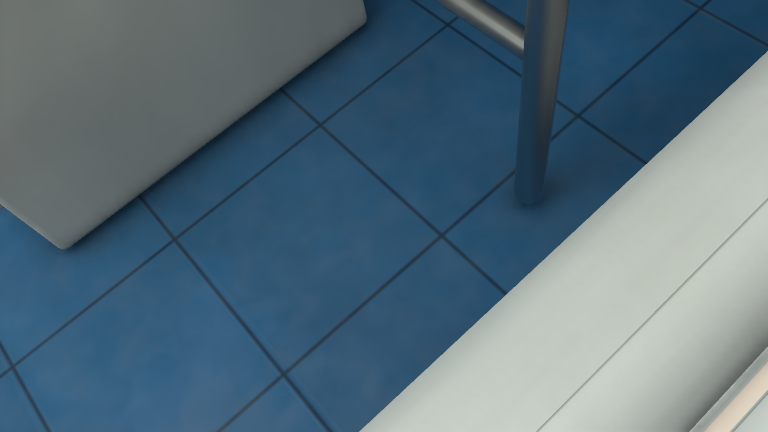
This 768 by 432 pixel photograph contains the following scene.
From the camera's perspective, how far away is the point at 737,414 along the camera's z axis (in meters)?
0.259

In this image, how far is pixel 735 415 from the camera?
260 mm

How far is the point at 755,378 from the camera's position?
268 millimetres

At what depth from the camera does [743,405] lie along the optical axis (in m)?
0.261

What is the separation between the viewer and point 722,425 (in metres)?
0.259
